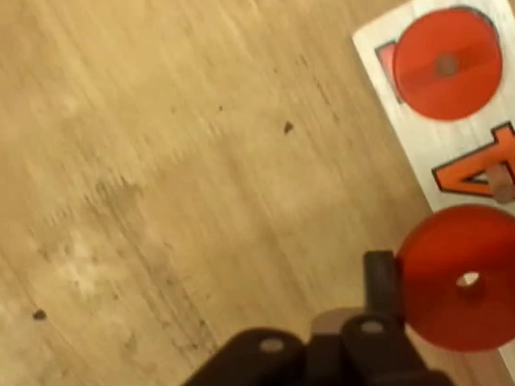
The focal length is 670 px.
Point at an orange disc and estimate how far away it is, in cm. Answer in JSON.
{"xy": [470, 255], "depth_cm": 16.1}
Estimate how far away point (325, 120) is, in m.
0.260
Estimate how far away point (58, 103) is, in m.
0.277
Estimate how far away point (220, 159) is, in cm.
27.0
